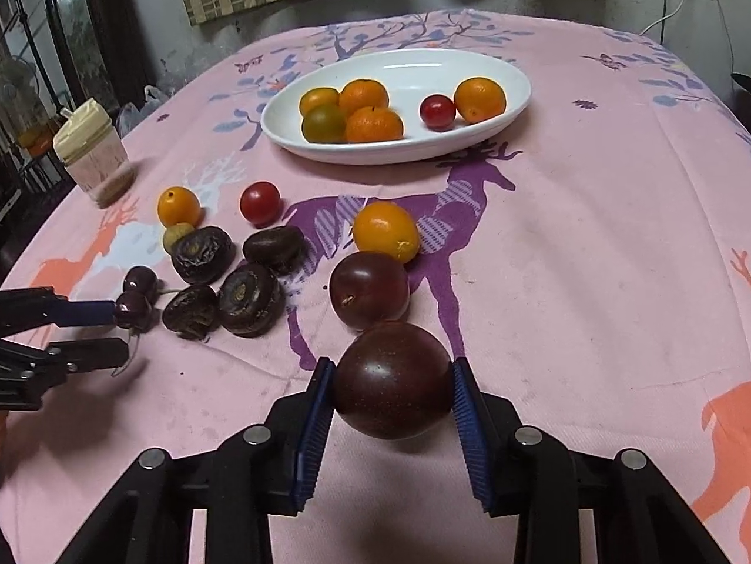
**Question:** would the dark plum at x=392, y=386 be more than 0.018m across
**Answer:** yes

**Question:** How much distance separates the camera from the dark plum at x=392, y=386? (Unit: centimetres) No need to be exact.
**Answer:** Roughly 10cm from the viewpoint.

